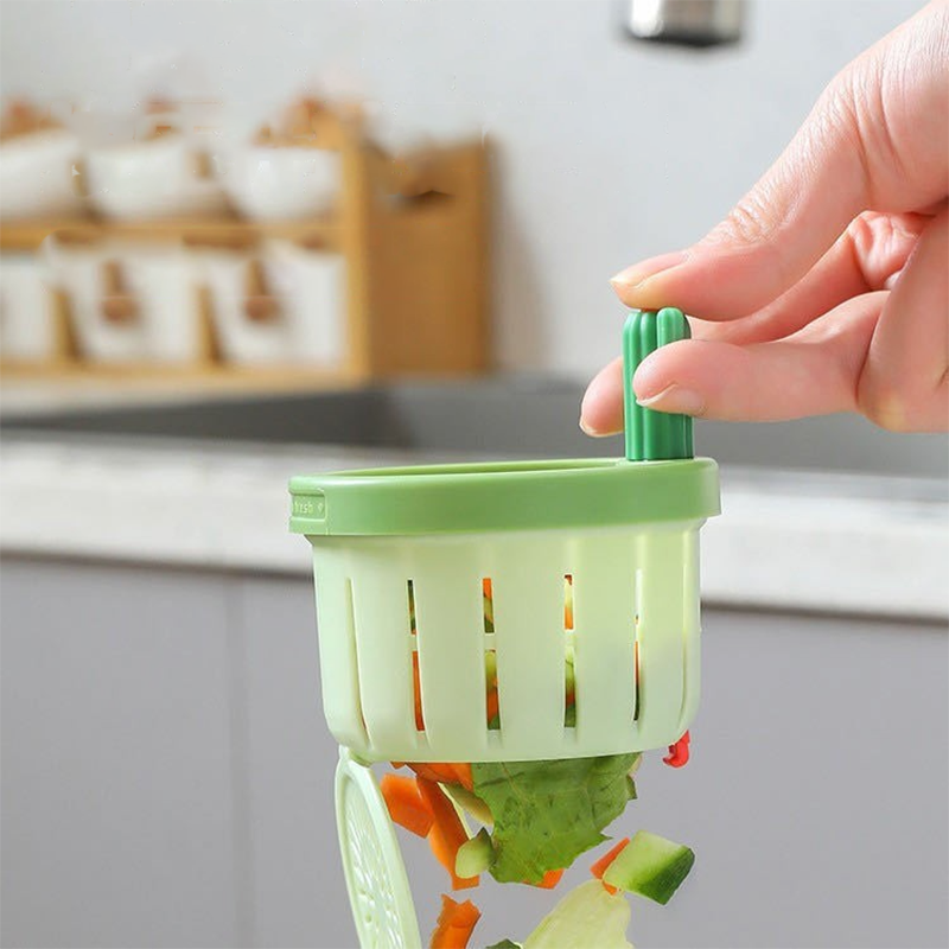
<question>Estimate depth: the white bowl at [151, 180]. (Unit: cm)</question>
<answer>around 203.2 centimetres</answer>
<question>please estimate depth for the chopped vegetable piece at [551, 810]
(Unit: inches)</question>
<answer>around 24.4 inches</answer>
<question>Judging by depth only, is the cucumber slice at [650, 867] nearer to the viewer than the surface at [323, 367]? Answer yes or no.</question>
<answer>yes</answer>
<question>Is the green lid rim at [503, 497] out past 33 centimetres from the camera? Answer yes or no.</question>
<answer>yes</answer>
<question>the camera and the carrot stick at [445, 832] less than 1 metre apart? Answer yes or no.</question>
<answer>yes</answer>
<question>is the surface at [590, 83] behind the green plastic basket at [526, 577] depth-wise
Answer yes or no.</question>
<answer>yes</answer>
